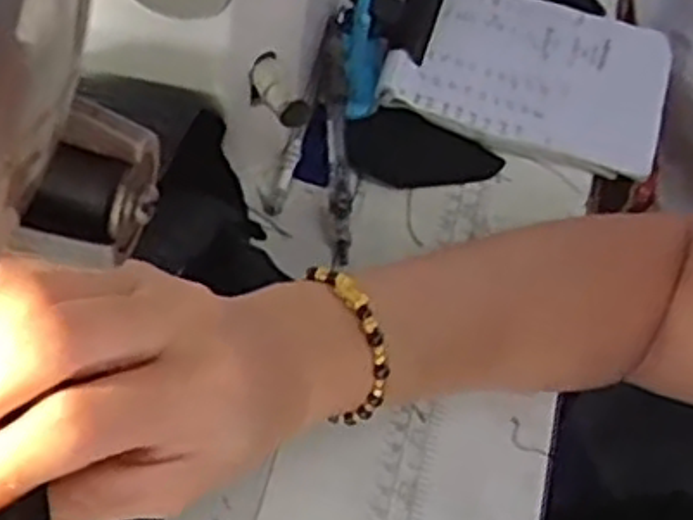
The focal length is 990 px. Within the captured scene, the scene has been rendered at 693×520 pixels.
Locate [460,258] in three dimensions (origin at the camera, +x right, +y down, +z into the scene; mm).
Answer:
(45, -1, 393)

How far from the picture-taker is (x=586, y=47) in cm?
54.4

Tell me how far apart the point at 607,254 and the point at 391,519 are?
0.463ft

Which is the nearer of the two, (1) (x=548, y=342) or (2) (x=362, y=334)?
(2) (x=362, y=334)

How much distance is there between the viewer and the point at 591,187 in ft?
1.660

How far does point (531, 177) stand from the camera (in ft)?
1.667

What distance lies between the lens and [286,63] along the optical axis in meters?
0.435

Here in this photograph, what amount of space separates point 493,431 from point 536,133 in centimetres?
16.5

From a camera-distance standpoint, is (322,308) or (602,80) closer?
(322,308)

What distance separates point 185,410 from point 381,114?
1.025 ft

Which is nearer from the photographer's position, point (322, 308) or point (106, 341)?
point (106, 341)

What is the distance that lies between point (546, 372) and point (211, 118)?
18.5 cm

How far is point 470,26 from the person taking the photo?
0.542 m

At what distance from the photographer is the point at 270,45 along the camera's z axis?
42.4 cm

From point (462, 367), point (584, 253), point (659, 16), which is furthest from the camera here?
point (659, 16)

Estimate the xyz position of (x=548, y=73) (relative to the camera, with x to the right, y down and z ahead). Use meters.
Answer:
(0.108, -0.100, 0.536)

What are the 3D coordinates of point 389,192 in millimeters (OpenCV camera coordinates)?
(22, -34, 498)

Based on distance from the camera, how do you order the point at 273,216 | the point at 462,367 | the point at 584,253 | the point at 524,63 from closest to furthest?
the point at 462,367, the point at 584,253, the point at 273,216, the point at 524,63

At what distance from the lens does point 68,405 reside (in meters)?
0.213

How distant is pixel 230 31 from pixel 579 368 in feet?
0.654

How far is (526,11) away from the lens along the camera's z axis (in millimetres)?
551

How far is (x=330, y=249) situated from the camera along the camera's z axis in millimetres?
482

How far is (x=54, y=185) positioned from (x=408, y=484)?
32.3 centimetres
